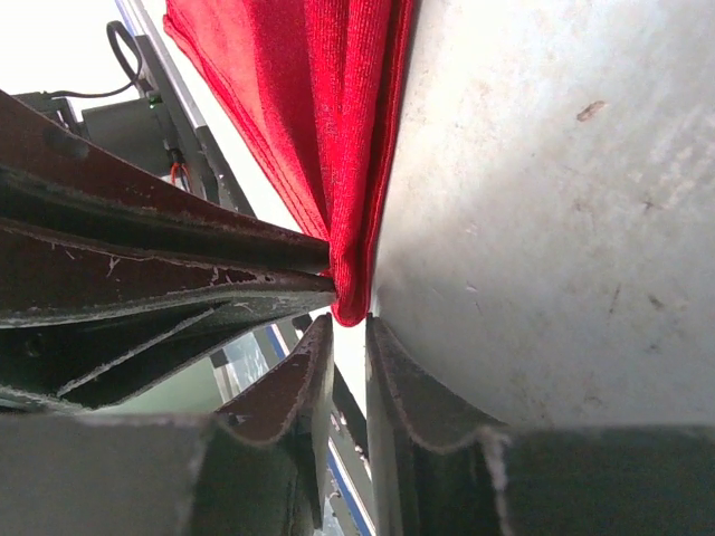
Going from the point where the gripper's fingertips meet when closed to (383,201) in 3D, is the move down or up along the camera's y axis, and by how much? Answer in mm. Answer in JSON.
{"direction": "up", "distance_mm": 33}

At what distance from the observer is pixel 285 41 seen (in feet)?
0.408

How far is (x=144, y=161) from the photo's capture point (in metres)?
0.369

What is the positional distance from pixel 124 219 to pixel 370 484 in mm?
167

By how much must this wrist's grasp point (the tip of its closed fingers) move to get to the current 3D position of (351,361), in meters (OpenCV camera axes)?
(0.000, 0.019, 0.039)

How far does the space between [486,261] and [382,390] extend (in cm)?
3.1

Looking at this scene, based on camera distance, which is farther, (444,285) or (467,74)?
(444,285)

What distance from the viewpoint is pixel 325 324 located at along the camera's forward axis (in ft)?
0.430

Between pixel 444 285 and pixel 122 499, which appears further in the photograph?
pixel 444 285

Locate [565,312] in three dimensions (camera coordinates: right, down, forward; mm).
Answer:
(33, 7, 76)

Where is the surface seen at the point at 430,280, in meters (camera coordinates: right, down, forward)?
(0.017, 0.003, 0.112)

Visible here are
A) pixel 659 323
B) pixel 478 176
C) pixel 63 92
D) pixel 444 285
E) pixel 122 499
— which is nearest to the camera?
pixel 122 499

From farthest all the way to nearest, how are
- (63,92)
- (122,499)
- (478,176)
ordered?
(63,92), (478,176), (122,499)

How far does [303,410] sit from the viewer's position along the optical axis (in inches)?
3.03

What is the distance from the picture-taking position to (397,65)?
3.60 inches

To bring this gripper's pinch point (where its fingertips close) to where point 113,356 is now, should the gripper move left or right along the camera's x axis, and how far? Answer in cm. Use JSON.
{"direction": "left", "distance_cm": 6.1}

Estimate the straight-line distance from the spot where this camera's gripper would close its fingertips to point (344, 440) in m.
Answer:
0.110

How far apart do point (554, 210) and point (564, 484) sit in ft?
0.161

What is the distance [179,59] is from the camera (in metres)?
0.311

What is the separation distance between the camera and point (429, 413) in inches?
2.98

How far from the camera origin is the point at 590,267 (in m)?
0.069

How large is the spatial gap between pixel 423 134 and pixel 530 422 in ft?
0.198

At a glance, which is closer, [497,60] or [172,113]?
[497,60]

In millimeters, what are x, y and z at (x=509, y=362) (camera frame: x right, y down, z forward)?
(30, 18, 94)

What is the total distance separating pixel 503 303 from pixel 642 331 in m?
0.028

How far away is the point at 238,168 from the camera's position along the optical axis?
262 millimetres

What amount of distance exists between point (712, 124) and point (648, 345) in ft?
0.097
